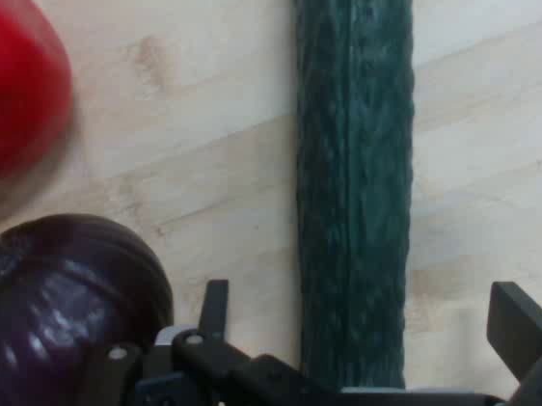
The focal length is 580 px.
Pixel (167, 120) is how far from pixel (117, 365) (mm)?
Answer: 131
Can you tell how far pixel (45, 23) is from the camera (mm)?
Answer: 206
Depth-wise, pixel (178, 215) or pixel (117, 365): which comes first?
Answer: pixel (117, 365)
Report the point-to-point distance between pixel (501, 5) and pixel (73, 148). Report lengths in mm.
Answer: 175
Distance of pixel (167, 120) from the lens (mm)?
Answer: 232
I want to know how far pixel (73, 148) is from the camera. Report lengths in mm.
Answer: 234
